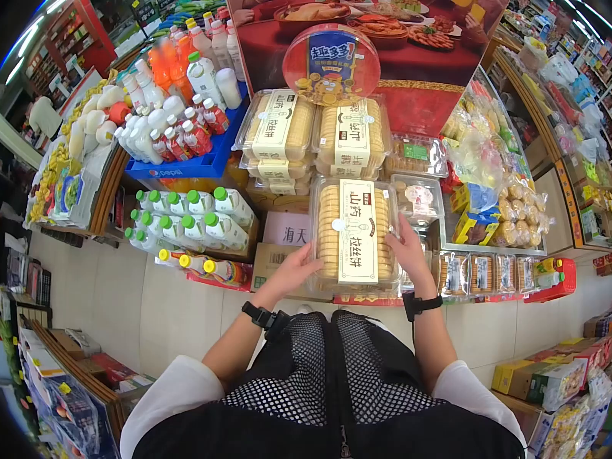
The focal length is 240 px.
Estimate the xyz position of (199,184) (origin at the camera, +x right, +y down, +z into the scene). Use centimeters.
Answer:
(-44.0, -18.4, 88.9)

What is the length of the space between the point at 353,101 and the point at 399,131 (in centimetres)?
30.0

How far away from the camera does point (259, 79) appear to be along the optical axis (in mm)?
688

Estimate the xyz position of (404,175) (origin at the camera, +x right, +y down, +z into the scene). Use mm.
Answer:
(355, -198, 785)

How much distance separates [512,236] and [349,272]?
0.712 metres

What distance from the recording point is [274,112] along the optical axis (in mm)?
602

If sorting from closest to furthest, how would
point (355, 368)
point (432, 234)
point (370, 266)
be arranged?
point (355, 368)
point (370, 266)
point (432, 234)

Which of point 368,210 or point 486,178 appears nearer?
point 368,210

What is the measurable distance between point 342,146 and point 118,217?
5.610ft

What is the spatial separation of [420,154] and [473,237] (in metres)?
0.380

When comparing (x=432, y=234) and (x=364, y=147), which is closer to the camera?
(x=364, y=147)

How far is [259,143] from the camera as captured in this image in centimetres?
56.8

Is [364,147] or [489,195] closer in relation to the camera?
[364,147]

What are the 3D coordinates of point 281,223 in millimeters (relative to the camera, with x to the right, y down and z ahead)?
(-109, -24, 1028)

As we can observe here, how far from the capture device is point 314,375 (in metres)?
0.291

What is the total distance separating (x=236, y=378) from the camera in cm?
37.0

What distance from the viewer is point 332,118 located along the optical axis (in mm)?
593

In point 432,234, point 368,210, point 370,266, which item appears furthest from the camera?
point 432,234

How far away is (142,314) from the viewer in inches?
58.61

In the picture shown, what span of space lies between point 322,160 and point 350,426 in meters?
0.576

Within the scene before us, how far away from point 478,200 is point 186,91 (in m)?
1.188

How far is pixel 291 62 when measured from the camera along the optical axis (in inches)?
18.78

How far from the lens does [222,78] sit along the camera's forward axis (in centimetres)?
62.3
